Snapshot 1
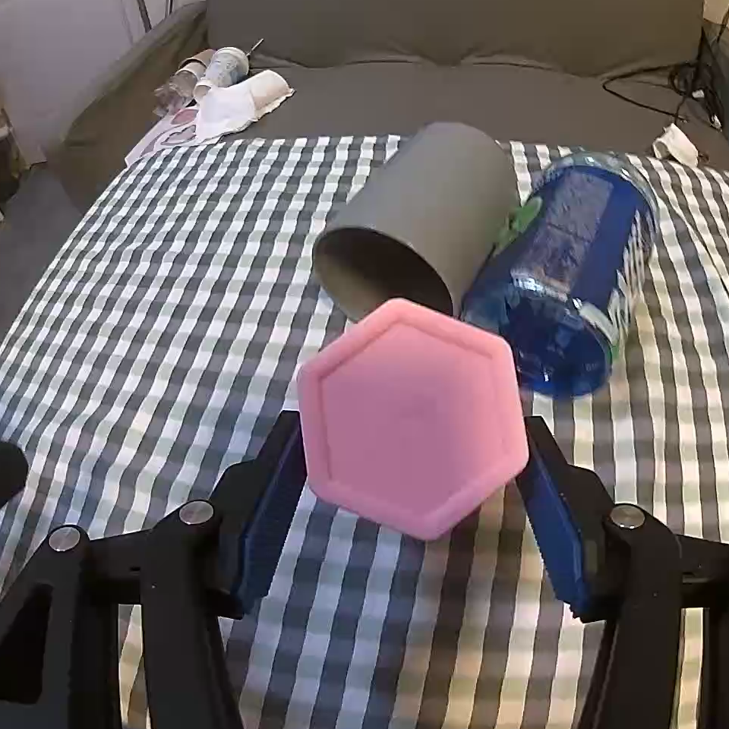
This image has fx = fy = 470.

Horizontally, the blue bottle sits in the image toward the right.
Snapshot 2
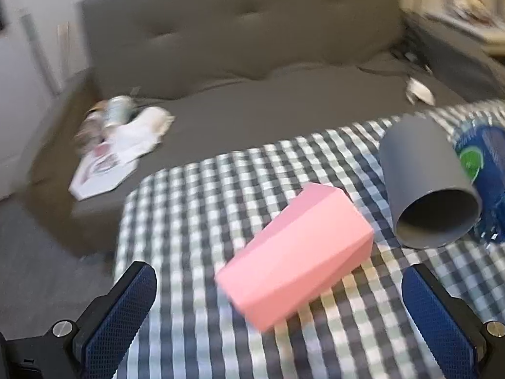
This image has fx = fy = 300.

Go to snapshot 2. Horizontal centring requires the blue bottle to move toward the left.
